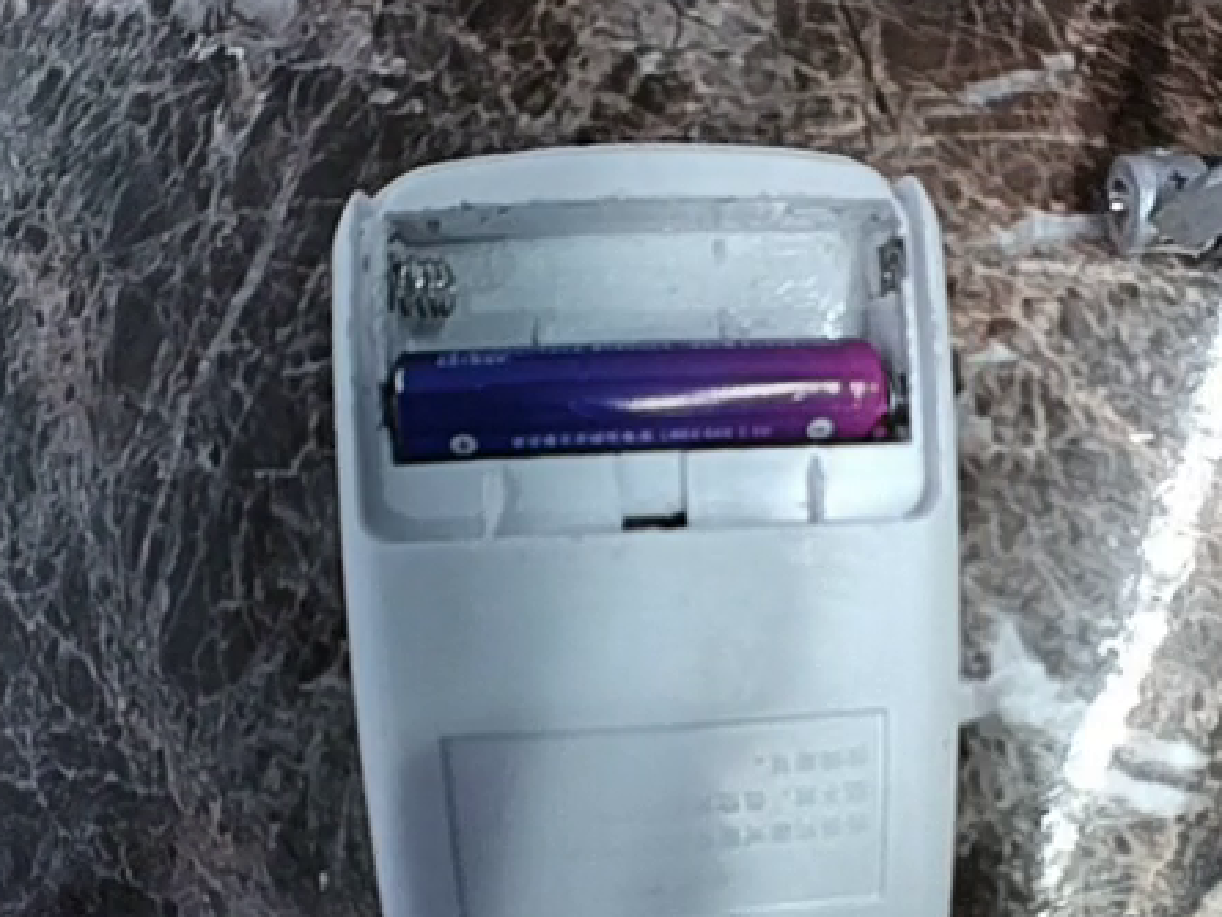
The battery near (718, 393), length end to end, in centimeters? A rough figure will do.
Around 4 centimeters
